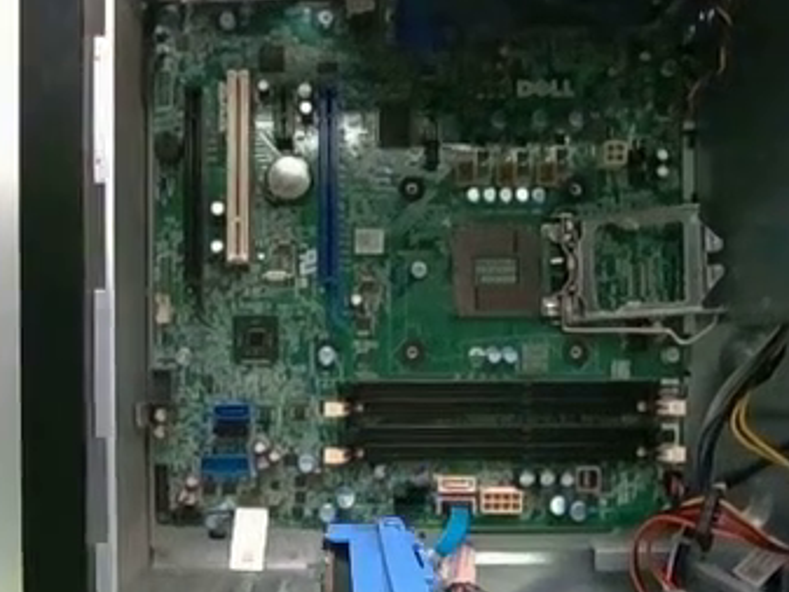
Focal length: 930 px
What's the z-distance of the motherboard from the camera? -> 424 millimeters
Tell me the width of the motherboard in the real world. -> 246 millimeters
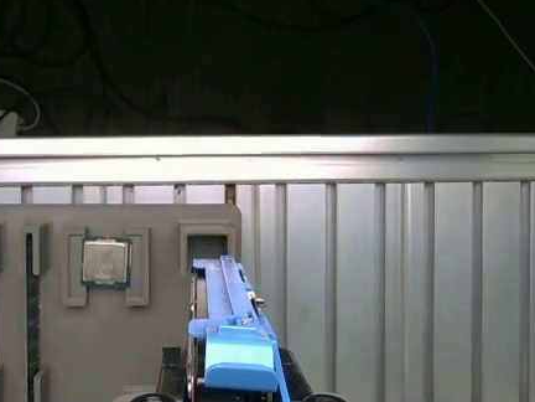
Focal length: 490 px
What's the z-distance of the processor chip from the camera? -> 364 millimeters
Tell me the width of the processor chip in the real world. -> 35 millimeters
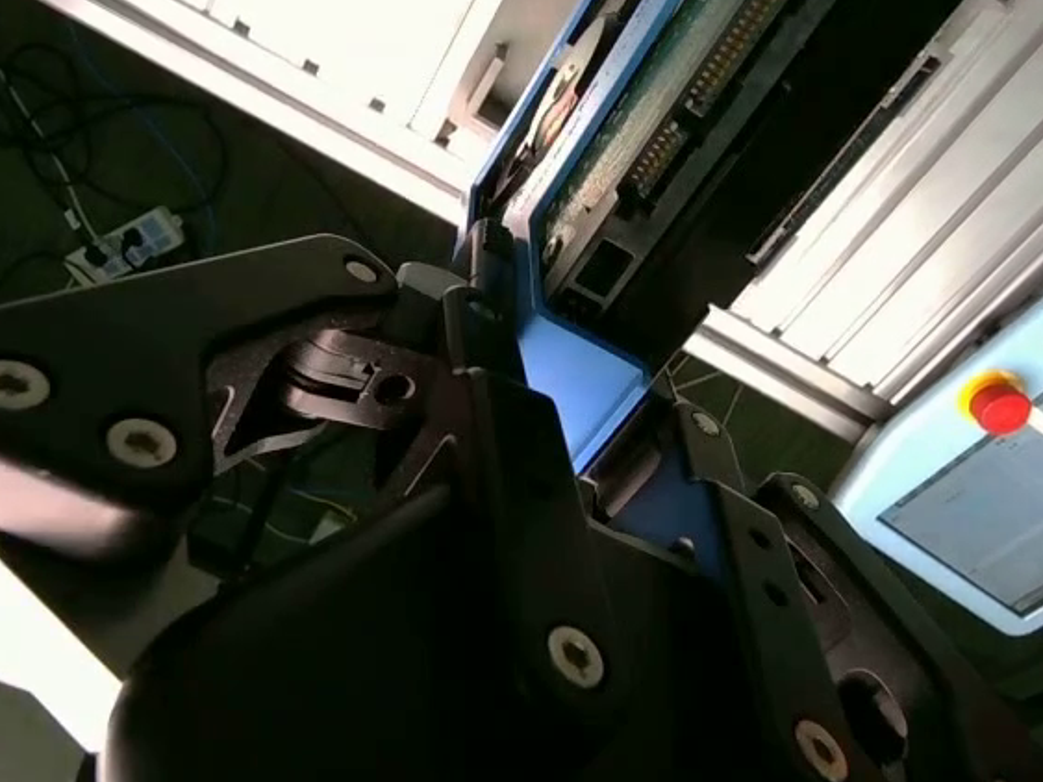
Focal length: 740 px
What's the z-distance of the power strip from the camera? -> 1318 millimeters
Tell me the width of the red button in the real world. -> 30 millimeters
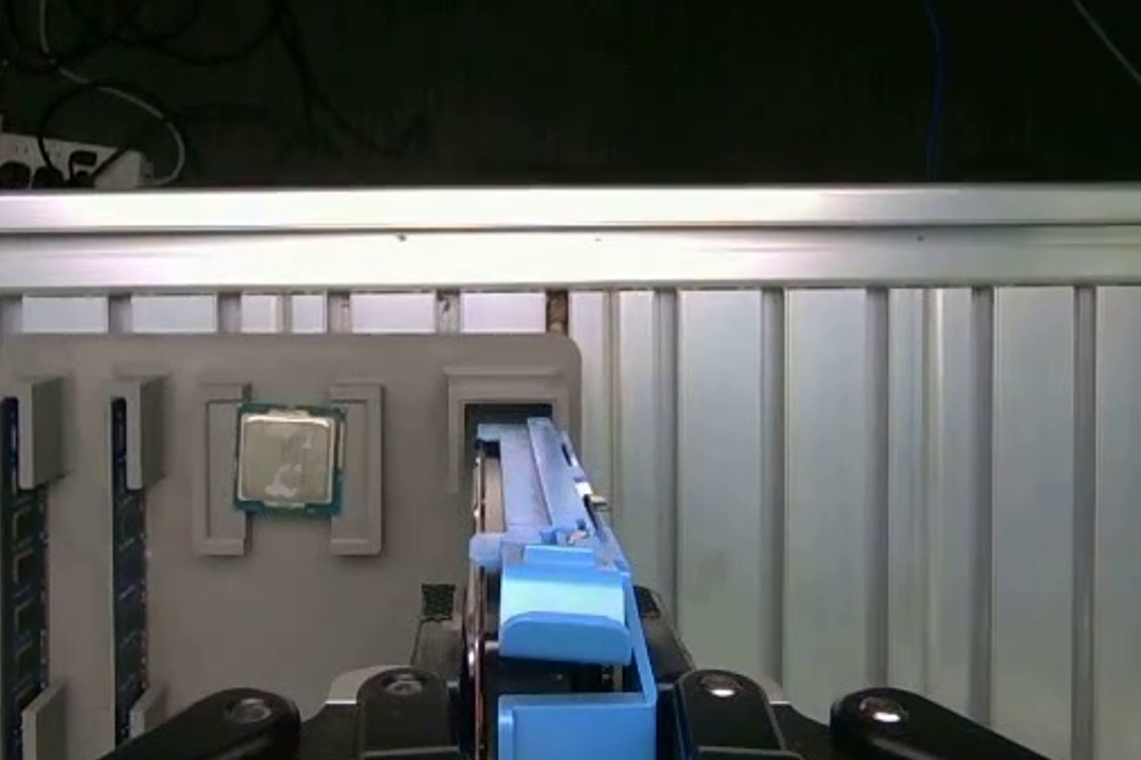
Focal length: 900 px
What's the z-distance of the processor chip from the camera? -> 305 millimeters
